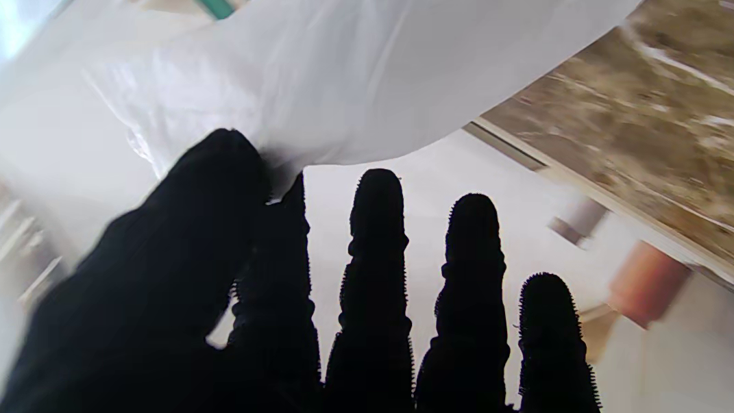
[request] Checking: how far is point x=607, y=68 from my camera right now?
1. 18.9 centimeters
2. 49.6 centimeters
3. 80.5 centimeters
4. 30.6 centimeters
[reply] 4
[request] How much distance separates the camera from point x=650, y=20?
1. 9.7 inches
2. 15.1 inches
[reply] 1
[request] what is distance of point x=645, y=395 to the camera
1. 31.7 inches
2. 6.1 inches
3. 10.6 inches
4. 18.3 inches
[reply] 4
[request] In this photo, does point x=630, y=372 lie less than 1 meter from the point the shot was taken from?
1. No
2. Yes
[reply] 2
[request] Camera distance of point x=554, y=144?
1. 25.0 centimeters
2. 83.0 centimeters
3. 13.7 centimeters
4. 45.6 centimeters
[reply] 4
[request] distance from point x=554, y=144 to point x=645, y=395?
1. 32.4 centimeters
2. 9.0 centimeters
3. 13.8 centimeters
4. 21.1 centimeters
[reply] 1
